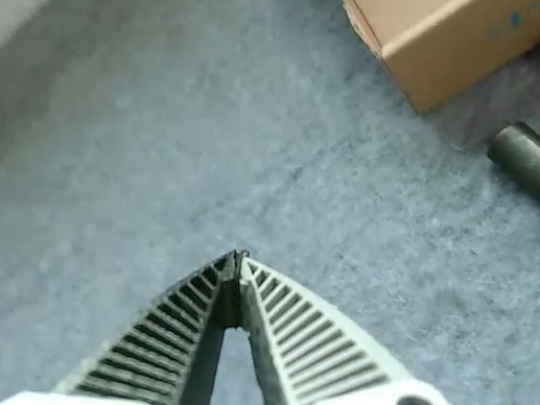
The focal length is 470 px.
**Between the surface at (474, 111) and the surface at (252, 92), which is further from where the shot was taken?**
The surface at (252, 92).

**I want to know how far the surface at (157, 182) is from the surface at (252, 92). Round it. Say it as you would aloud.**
Three inches.

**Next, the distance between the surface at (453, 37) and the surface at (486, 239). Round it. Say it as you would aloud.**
Three inches.

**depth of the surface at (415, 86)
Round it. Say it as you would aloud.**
Eight inches.

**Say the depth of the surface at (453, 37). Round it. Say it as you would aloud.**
Seven inches.

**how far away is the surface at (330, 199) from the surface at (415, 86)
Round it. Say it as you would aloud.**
Three inches.

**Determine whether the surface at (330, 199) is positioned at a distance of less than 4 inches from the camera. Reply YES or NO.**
NO.

